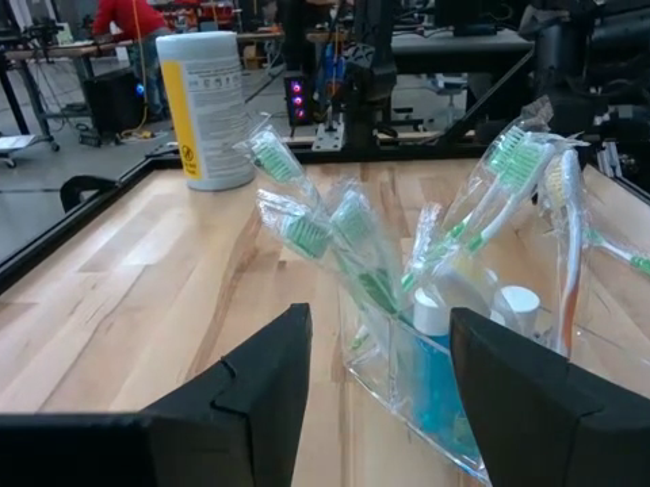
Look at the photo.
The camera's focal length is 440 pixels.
<question>Range to point (325, 374)? Tell me briefly.</question>
<answer>Point (325, 374) is at a depth of 0.271 m.</answer>
<question>Quick one: depth of point (16, 443)? Tell me briefly.</question>
<answer>The depth of point (16, 443) is 0.036 m.</answer>
<question>camera to point (72, 407) distance pls
Tell me briefly.</question>
<answer>Point (72, 407) sits 0.273 m from the camera.</answer>
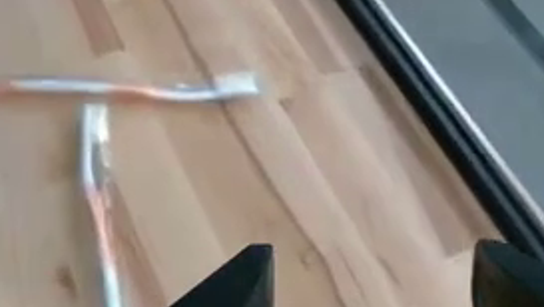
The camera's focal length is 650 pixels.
<question>Range to point (519, 0)? Tell me briefly.</question>
<answer>Point (519, 0) is at a depth of 1.937 m.</answer>
<question>Quick one: depth of point (116, 284)? Tell me briefly.</question>
<answer>The depth of point (116, 284) is 0.391 m.</answer>
<question>camera to point (347, 292) distance pls
Tell me briefly.</question>
<answer>Point (347, 292) sits 0.408 m from the camera.</answer>
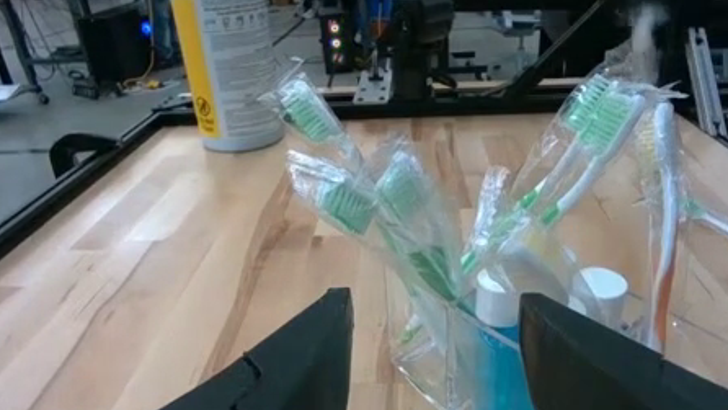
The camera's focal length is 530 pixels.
<question>Range to point (232, 67)? Tell me briefly.</question>
<answer>Point (232, 67) is at a depth of 0.546 m.</answer>
<question>Quick one: depth of point (39, 337)? Tell me briefly.</question>
<answer>The depth of point (39, 337) is 0.316 m.</answer>
<question>camera to point (146, 391) distance pls
Tell me briefly.</question>
<answer>Point (146, 391) sits 0.277 m from the camera.</answer>
